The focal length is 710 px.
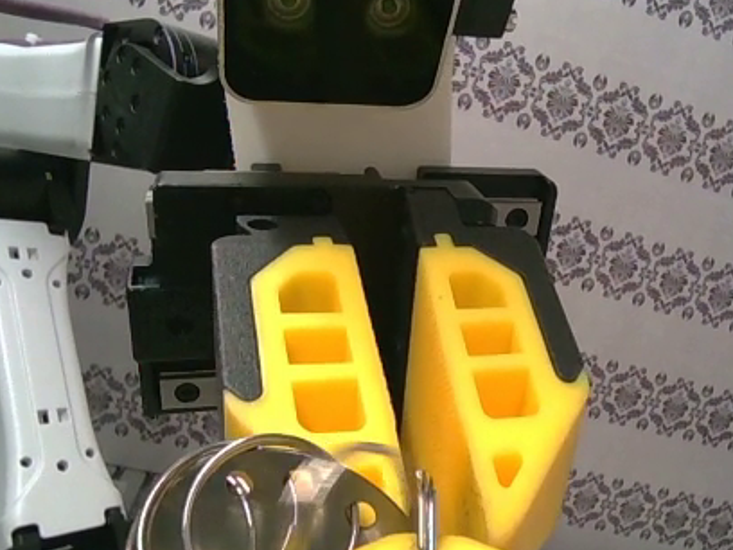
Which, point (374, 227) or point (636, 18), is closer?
point (374, 227)

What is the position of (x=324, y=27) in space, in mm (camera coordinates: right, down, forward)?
(-8, -48, 140)

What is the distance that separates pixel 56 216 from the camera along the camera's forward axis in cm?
47.0

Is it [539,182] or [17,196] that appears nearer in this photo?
[539,182]

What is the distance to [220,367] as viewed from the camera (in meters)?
0.117

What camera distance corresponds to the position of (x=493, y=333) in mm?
128

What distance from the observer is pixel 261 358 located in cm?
11.7

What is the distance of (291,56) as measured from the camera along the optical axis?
0.145 meters

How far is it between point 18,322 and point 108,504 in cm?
11.8

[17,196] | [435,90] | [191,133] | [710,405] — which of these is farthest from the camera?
[710,405]

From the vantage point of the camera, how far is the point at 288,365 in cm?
11.6

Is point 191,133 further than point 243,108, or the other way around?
point 191,133

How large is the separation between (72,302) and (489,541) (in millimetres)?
657

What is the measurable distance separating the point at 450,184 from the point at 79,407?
33.4cm

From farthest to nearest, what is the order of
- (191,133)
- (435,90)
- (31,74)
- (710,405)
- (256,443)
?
(710,405) → (31,74) → (191,133) → (435,90) → (256,443)

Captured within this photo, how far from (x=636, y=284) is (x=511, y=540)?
66.9 cm

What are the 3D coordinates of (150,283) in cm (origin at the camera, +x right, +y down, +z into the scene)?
(-4.8, 0.2, 16.1)

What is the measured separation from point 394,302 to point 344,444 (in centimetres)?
6.1

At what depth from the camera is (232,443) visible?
0.101 meters

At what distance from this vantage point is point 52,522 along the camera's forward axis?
384 millimetres

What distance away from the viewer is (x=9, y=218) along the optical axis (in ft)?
1.477

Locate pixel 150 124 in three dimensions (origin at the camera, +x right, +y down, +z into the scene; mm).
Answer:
(-78, -54, 265)

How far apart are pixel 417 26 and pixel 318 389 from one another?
75 millimetres
